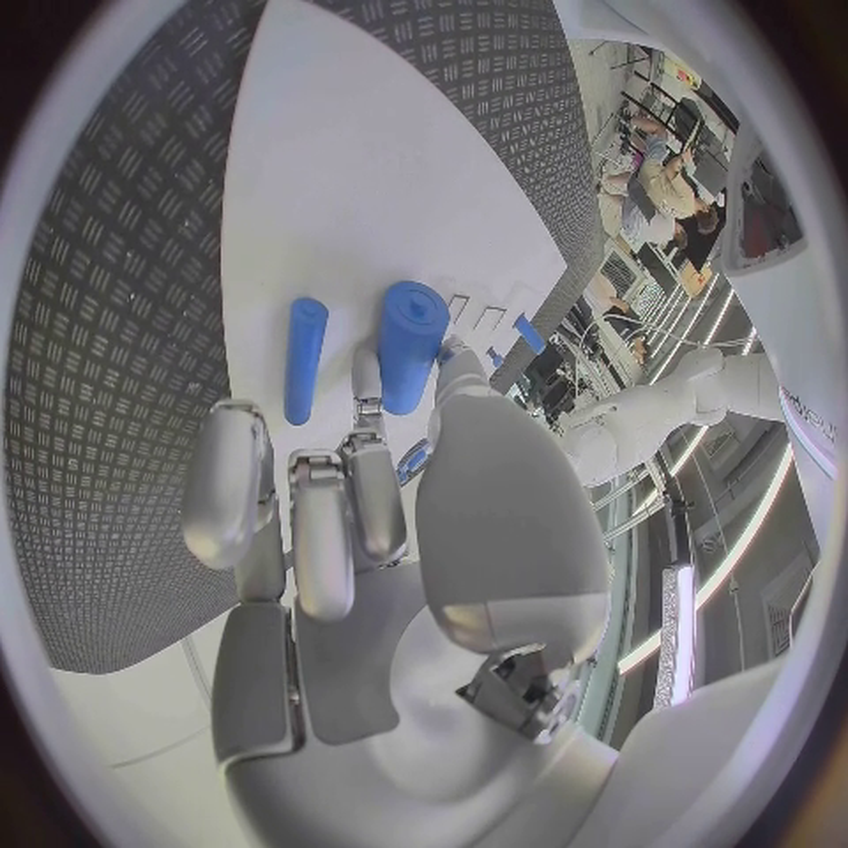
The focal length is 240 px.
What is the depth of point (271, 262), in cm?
6.5
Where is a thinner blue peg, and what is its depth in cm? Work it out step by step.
Pixel: (304, 359)
Opposite edges: (299, 425), (310, 298)
Apparent span = sqrt((310 - 299)**2 + (425 - 298)**2) = 127 px
Physical span ~ 4.8 cm
Distance = focal length * physical span / apparent span = 240 * 4.8 / 127 = 9.1 cm
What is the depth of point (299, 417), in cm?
10.3
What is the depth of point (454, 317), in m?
0.145
